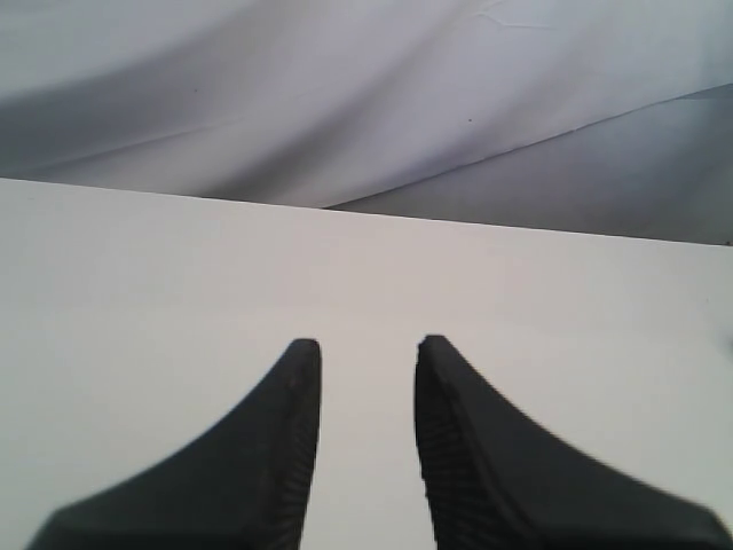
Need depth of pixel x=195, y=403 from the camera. Looks like 15.6 inches.
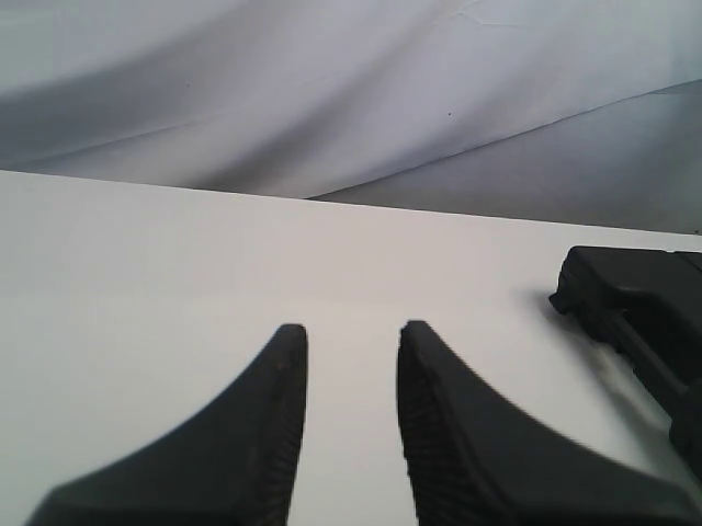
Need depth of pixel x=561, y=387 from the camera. Looks like 17.0 inches.
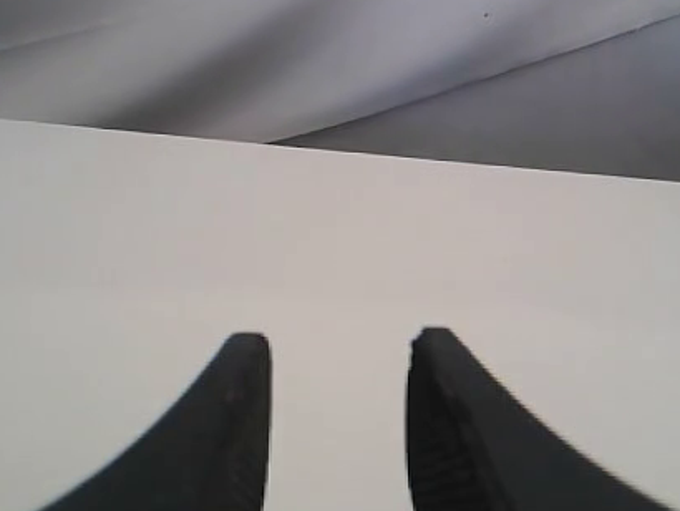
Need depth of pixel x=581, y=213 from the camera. Looks like 25.6 inches.
